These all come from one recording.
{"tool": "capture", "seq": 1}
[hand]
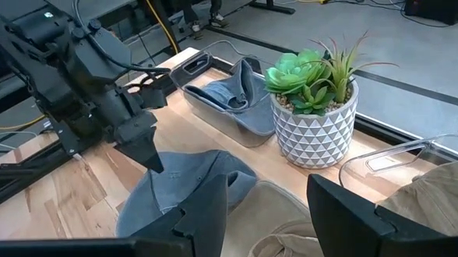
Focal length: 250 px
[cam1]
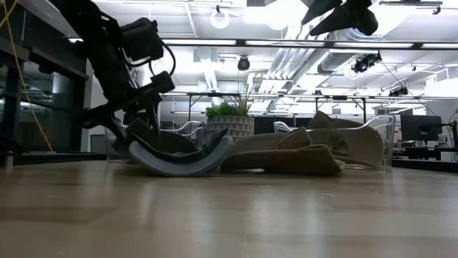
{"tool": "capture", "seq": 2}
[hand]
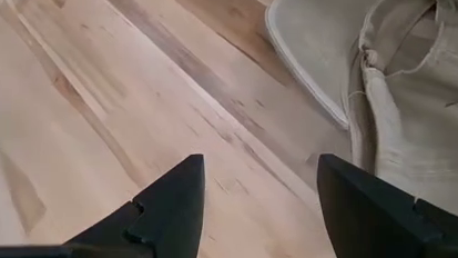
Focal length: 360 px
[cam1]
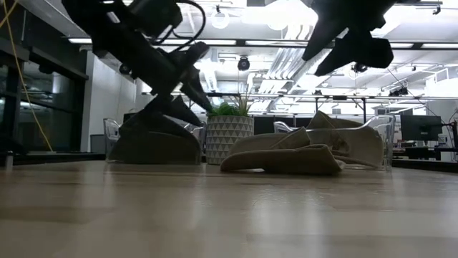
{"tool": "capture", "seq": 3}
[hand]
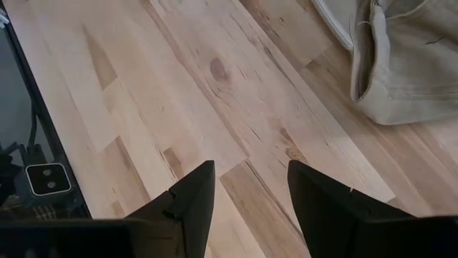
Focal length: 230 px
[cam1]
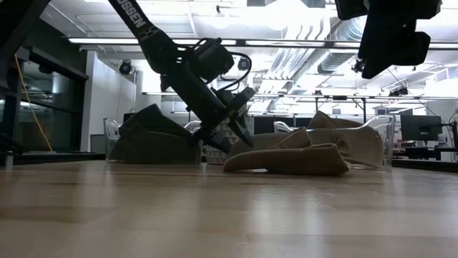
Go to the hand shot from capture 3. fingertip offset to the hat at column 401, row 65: 5.3 inches to the right, 1.5 inches up and 4.3 inches forward
